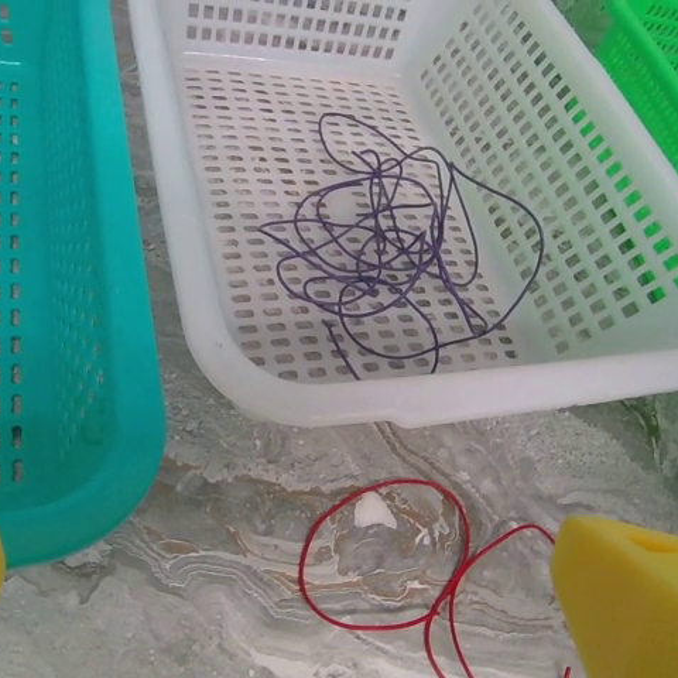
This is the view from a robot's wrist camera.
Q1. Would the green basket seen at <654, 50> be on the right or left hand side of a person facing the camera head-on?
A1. Left

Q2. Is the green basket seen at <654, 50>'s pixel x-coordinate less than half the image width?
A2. No

